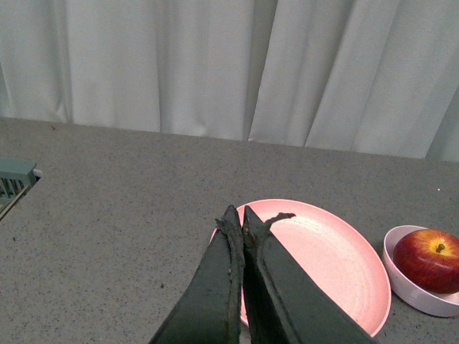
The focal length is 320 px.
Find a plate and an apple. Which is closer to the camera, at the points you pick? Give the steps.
Plate: at (334, 254), depth ≈ 44.4 cm
Apple: at (426, 254), depth ≈ 38.1 cm
Comparison: 38.1 < 44.4
Answer: apple
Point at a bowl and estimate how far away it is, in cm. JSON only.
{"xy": [437, 304], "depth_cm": 36.4}
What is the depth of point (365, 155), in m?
0.692
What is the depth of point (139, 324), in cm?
35.7
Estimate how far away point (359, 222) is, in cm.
51.6
